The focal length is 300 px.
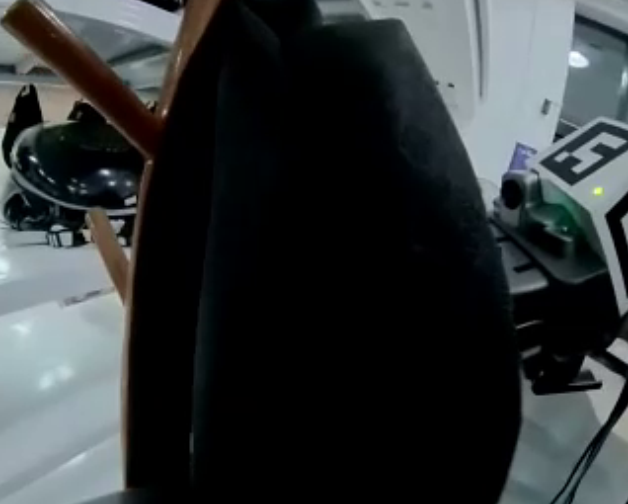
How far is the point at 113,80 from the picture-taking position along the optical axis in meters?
0.108

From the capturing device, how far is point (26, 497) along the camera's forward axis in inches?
11.16

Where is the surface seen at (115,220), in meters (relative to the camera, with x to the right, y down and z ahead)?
(-0.364, -0.075, 0.489)

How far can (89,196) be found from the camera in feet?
1.605

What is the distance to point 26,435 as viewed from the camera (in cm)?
38.9

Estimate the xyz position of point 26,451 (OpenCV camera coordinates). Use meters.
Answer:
(-0.614, 0.407, 0.359)

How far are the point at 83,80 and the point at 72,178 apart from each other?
53.6cm

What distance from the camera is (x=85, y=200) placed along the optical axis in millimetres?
477

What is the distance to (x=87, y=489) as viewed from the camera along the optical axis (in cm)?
37.4

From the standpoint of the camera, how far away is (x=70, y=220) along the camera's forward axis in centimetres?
45.7

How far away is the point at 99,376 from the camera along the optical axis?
650mm
